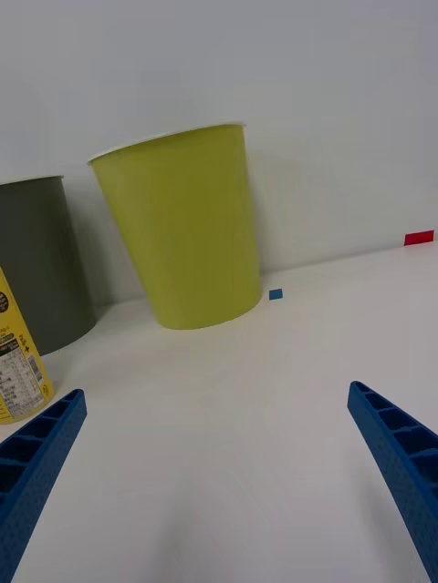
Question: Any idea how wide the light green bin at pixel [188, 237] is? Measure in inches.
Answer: 6.8 in

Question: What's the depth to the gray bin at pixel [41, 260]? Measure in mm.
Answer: 472 mm

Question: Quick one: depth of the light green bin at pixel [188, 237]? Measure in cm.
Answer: 41.7 cm

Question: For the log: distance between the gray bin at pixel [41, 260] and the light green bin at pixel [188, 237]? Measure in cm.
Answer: 20.8 cm

